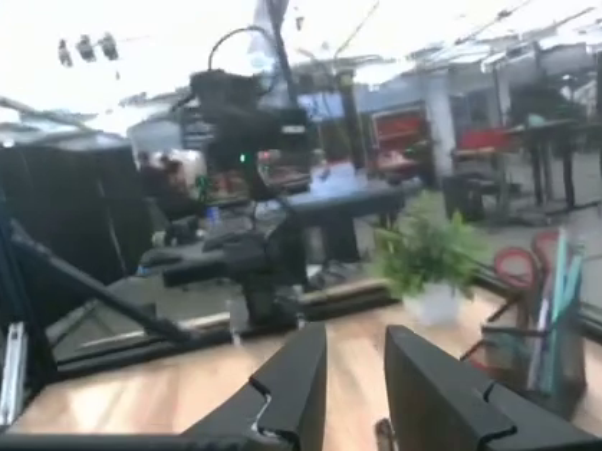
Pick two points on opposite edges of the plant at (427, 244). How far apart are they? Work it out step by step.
True span ≈ 14.4 cm
Opposite edges: (375, 244), (482, 246)
Apparent span = √((482 - 375)² + (246 - 244)²) = 107 px
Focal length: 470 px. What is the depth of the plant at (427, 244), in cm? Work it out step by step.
Distance = focal length · true span / apparent span = 470 · 14.4 / 107 = 63.3 cm
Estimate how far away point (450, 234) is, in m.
0.631
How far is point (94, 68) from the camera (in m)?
3.455
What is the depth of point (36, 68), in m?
3.341
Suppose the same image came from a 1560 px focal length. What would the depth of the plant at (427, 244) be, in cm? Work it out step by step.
Distance = focal length · true span / apparent span = 1560 · 14.4 / 107 = 209.9 cm
